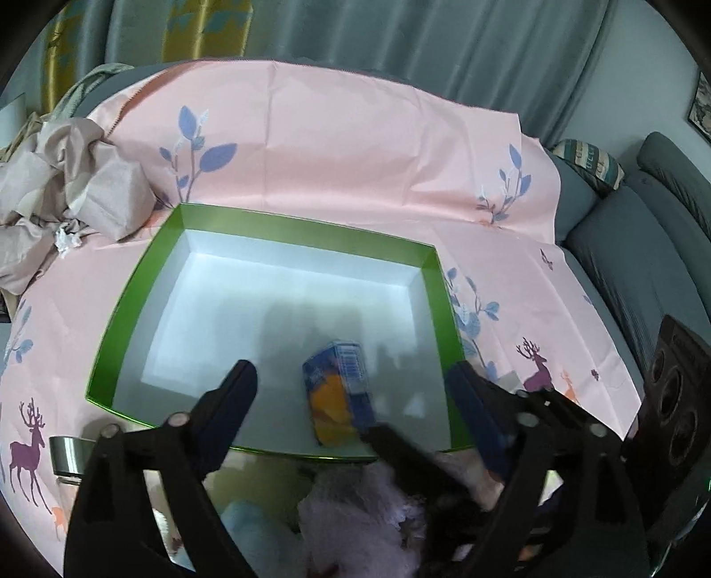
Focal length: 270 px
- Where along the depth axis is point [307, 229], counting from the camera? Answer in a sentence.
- The distance between the lens and point [307, 229] is 25.3 centimeters.
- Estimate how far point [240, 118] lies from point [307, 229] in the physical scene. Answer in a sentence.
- A string stretched from point [307, 229] to point [240, 118] would measure 21.2 centimeters.
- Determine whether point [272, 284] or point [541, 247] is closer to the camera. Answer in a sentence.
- From the camera's viewpoint, the closer of point [272, 284] and point [541, 247] is point [272, 284].
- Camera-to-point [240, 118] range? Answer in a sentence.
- Judging by eye, point [240, 118] is 29.3 centimeters from the camera.
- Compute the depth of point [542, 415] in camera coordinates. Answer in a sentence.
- Judging by eye, point [542, 415] is 10.7 centimeters from the camera.
